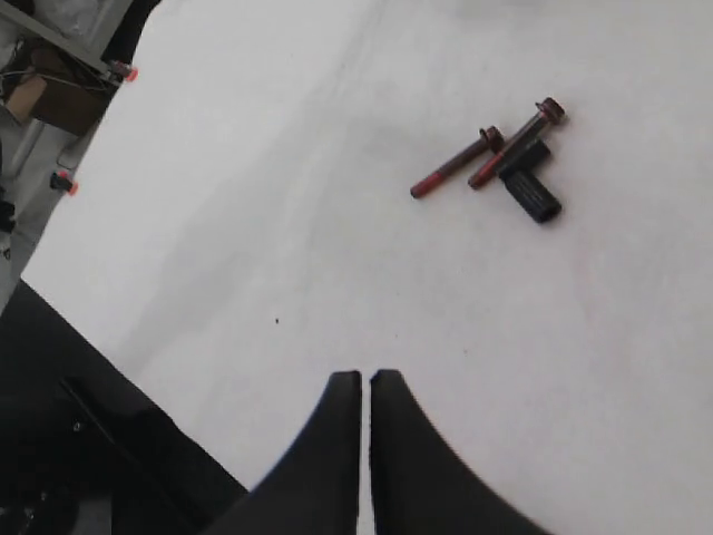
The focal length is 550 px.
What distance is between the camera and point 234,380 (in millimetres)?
449

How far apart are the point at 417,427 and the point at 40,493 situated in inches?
20.84

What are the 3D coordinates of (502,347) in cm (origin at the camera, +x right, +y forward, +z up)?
(8.6, 33.3, -6.2)

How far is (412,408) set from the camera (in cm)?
9.8

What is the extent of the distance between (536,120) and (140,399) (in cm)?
41.1

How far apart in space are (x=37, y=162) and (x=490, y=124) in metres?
2.879

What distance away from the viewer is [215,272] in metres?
0.505

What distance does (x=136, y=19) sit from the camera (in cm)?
255.6

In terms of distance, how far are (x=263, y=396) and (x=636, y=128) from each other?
319 mm

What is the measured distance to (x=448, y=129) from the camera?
1.334ft

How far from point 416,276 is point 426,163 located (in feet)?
0.288

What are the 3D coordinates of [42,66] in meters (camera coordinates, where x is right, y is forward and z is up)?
(-1.309, 2.272, 0.731)

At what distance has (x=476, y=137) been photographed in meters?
0.391

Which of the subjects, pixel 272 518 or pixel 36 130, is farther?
pixel 36 130

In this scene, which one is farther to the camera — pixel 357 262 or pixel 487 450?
pixel 357 262

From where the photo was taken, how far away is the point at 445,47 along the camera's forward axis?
43.4 cm

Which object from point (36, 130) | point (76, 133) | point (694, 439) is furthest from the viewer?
point (36, 130)

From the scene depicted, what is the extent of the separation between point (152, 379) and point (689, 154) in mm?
459

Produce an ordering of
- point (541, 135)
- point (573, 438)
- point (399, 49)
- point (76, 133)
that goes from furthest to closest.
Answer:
point (76, 133), point (399, 49), point (541, 135), point (573, 438)

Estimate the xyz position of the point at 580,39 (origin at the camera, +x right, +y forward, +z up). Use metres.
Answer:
(0.147, 0.368, 0.136)

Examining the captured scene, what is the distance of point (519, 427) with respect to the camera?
0.313 metres

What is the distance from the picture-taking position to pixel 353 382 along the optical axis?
0.358ft

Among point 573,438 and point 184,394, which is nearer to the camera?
point 573,438
